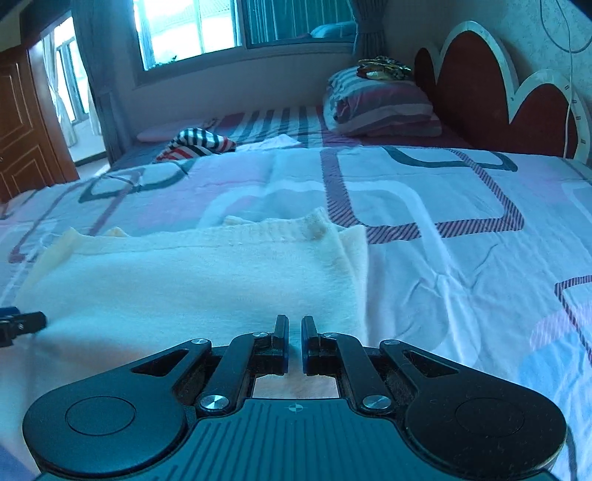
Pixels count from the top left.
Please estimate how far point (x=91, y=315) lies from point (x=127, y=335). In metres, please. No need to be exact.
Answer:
0.05 metres
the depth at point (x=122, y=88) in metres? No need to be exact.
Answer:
1.50 metres
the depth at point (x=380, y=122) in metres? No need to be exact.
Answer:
1.08 metres
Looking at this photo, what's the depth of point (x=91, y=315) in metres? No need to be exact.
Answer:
0.18 metres
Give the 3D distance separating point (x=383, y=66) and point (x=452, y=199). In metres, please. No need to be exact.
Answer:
1.24 metres
